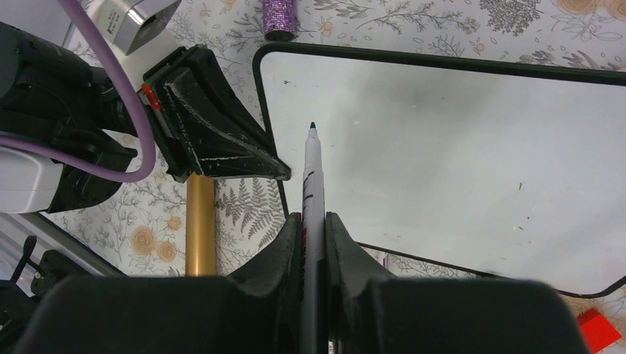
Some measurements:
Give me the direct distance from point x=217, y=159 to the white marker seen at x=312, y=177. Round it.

16 centimeters

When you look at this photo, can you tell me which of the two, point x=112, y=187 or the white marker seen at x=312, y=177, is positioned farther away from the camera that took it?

point x=112, y=187

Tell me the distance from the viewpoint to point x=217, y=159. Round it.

28 centimeters

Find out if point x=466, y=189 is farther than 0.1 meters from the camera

yes

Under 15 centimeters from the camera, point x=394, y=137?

no

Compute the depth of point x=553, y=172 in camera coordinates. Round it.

20 centimeters

